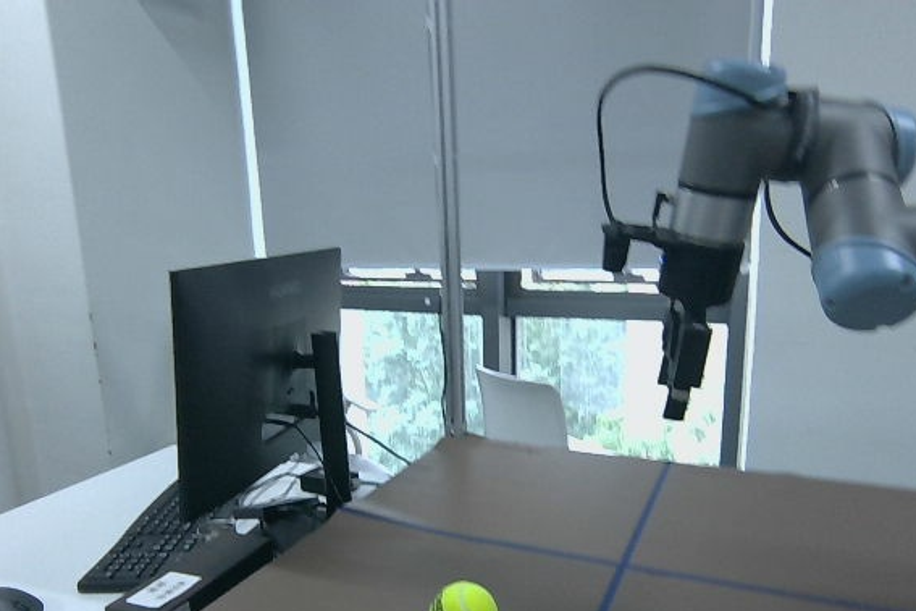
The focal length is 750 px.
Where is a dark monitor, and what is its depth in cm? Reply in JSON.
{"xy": [257, 380], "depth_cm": 106.5}
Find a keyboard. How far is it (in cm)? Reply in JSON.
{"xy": [157, 540], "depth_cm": 116.1}
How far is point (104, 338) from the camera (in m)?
2.118
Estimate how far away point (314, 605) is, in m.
0.810
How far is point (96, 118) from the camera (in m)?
2.039
